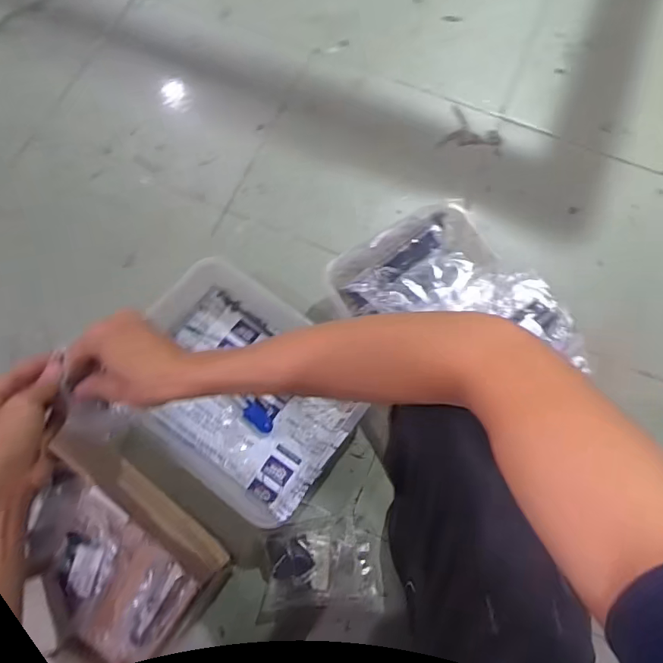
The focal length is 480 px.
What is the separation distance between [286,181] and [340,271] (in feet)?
0.84

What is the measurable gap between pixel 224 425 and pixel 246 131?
1.736ft

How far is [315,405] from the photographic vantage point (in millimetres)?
731

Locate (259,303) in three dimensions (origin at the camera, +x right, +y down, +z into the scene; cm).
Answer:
(-11.6, -4.6, 76.9)

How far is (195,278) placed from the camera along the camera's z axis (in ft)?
2.46

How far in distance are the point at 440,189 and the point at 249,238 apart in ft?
1.17

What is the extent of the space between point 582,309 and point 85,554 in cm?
80.2

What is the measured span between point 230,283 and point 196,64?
40.7cm

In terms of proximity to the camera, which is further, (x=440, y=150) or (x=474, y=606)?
(x=440, y=150)

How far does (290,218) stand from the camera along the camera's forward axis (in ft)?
2.83

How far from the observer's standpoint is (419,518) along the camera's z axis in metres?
0.39

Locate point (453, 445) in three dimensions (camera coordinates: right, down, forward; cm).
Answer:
(9.2, 8.6, 36.2)

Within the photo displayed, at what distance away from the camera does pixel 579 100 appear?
940 mm

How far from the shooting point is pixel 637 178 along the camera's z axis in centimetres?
89.0

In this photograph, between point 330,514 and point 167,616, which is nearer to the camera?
point 167,616

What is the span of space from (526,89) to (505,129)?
0.12m

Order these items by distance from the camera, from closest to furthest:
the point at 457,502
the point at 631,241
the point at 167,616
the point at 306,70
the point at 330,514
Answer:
the point at 457,502, the point at 167,616, the point at 330,514, the point at 631,241, the point at 306,70

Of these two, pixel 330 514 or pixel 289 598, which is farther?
pixel 330 514

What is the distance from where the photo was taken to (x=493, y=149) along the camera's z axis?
0.89 m

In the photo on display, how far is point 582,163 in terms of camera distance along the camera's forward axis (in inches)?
34.78

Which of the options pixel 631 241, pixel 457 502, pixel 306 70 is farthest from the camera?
pixel 306 70

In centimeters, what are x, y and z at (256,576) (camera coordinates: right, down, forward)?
(-9.8, 32.2, 62.8)

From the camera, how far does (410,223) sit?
759 mm
